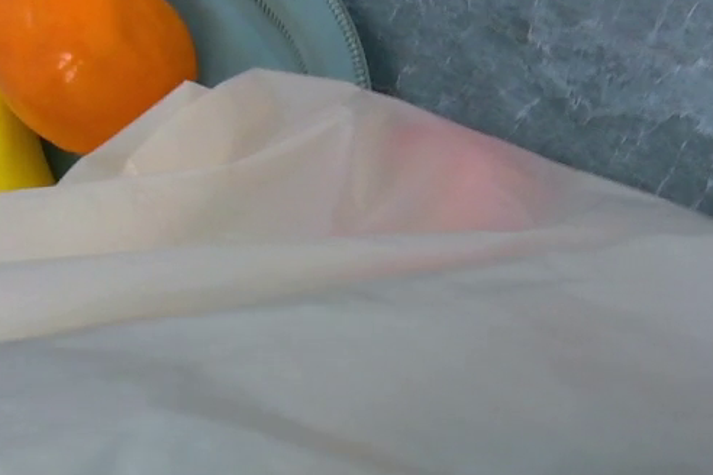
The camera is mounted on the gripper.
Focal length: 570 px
### So is the yellow banana left of the fingers, or right of them?
Left

### Say whether the arm needs to shift left or right to align with the orange.
Left

